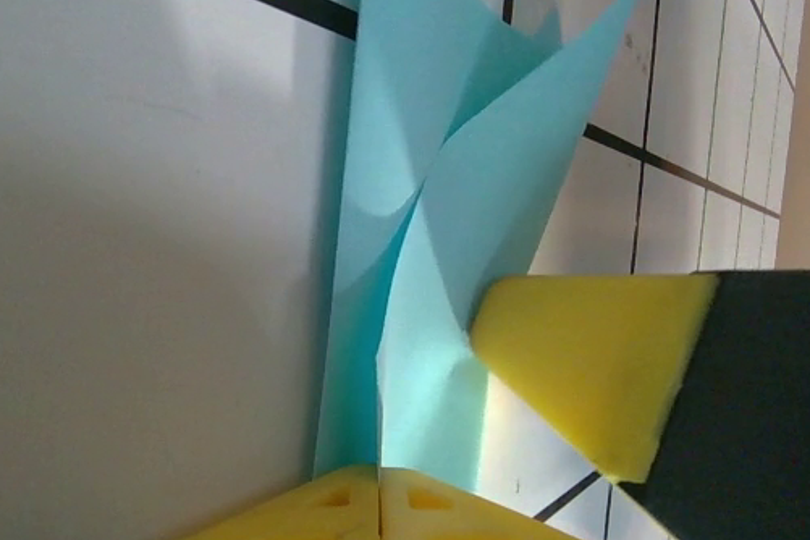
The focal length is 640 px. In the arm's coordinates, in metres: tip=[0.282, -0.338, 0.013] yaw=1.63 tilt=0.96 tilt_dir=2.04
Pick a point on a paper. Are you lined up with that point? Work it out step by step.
Paper: at (471, 109)
Where the gripper would land, going straight down: (337, 487)
Offset right in the image ≈ 0.033 m
Offset up in the image ≈ 0.059 m
Image right, in the arm's axes = (cos(yaw), sin(yaw)) = (cos(1.63), sin(1.63)) = (-0.059, 0.998)
Image up, in the arm's axes = (-sin(yaw), cos(yaw)) = (-0.998, -0.059)
Move = offset right * image right + offset up * image up = 0.033 * (-0.059, 0.998) + 0.059 * (-0.998, -0.059) = (-0.061, 0.029) m
Target = tip + move = (0.282, -0.338) + (-0.061, 0.029) = (0.221, -0.309) m
Length of the move = sqrt((-0.061)^2 + 0.029^2) = 0.068 m
Lined up (within 0.02 m)? 0.068 >= 0.02, so no
